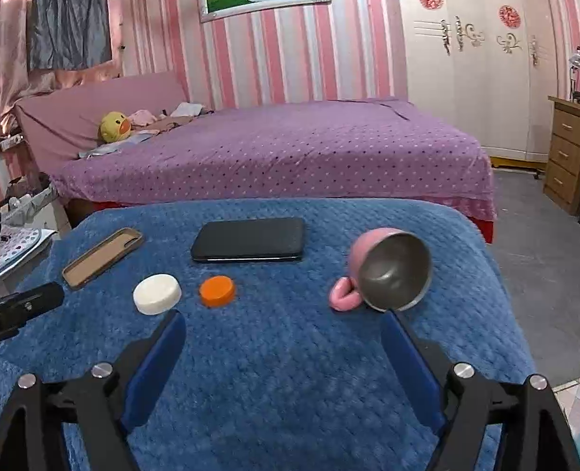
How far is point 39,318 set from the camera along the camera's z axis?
0.934 feet

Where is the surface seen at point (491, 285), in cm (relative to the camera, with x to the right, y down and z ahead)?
(23.4, 5.9, 27.6)

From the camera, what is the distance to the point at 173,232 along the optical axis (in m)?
0.443

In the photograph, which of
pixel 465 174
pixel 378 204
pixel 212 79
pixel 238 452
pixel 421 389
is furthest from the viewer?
pixel 212 79

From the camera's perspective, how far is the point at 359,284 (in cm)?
25.7

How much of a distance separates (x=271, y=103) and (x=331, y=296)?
2807 millimetres

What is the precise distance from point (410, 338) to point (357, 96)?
113.78 inches

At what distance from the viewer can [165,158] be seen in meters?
1.109

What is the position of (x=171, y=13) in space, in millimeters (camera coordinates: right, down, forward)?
(-1259, -2399, 2268)

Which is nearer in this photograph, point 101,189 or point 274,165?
point 274,165

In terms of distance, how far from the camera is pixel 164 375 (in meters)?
0.087

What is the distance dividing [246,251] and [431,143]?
819mm

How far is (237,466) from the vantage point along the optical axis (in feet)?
0.513

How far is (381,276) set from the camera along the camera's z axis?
0.297 meters

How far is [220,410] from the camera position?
7.82 inches

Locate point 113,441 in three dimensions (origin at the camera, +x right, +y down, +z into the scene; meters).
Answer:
(-0.040, 0.048, 0.045)

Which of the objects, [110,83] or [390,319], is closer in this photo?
[390,319]

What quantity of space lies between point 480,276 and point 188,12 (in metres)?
3.353

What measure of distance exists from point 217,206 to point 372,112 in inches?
52.96

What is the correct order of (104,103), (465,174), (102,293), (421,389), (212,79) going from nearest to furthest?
(421,389), (102,293), (465,174), (104,103), (212,79)

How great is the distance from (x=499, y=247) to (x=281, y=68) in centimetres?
244.5

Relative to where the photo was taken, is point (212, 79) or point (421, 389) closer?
point (421, 389)

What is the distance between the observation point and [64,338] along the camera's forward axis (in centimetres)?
25.8
